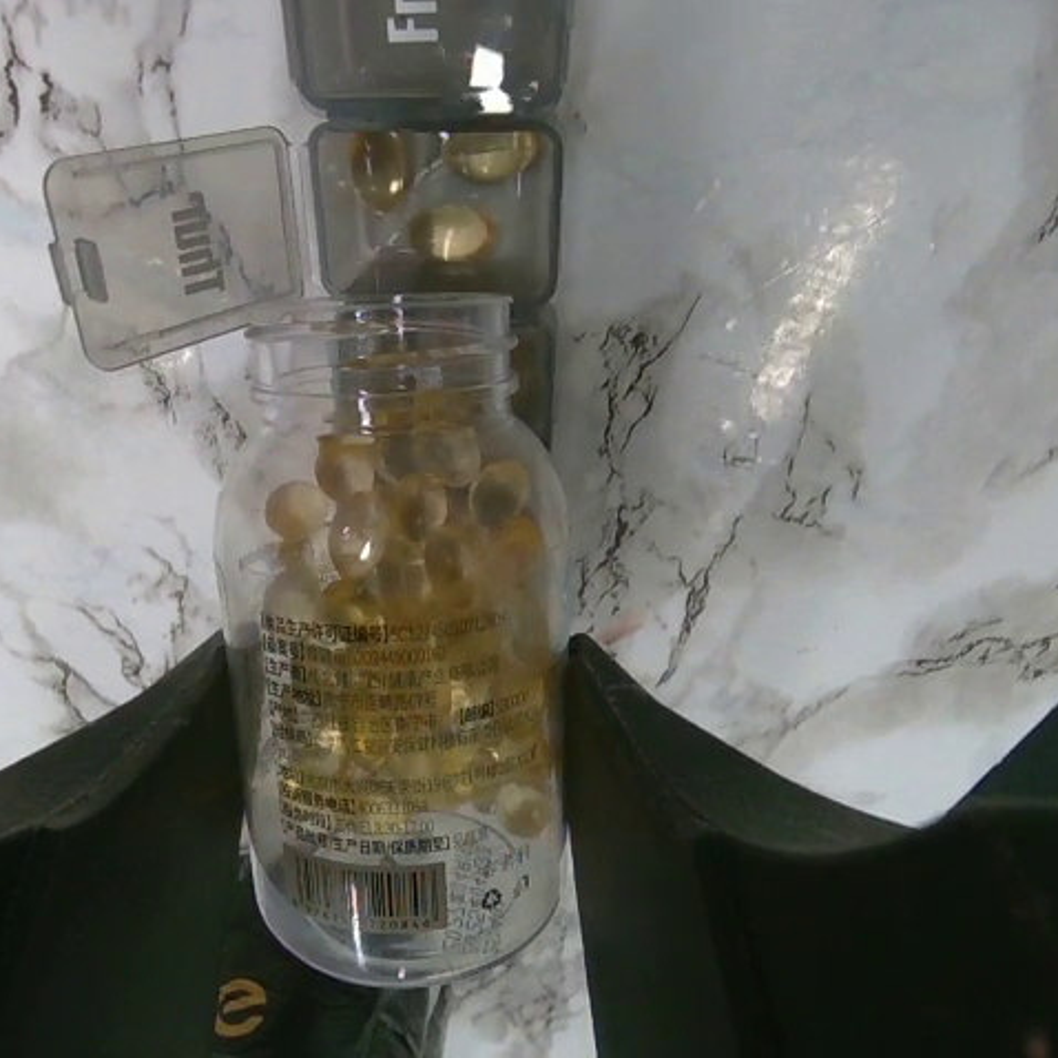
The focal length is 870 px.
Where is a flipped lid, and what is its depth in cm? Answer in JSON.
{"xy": [178, 240], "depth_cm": 12.0}
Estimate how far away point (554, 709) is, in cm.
12.4
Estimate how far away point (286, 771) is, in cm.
11.6
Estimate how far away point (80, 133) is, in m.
0.158
